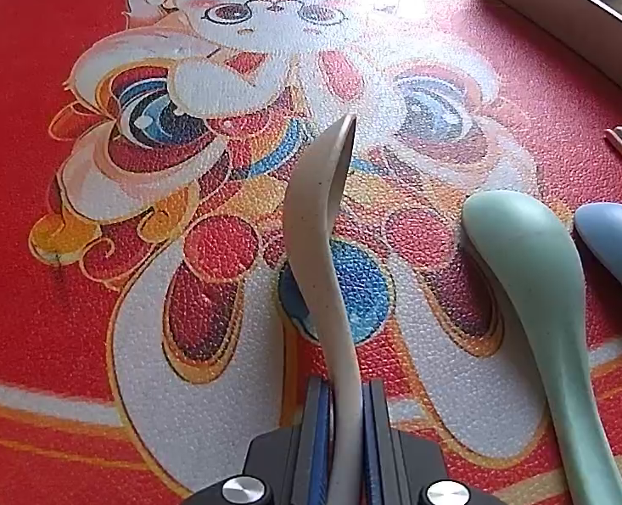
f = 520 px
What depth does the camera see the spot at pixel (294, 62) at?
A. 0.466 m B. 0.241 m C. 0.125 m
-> B
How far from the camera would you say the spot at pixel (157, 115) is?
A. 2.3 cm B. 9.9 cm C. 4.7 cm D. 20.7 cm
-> D
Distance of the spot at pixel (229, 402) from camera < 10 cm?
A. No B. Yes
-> A
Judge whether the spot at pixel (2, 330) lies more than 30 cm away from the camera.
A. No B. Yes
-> A
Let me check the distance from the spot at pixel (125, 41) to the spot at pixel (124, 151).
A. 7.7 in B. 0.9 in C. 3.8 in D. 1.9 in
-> C
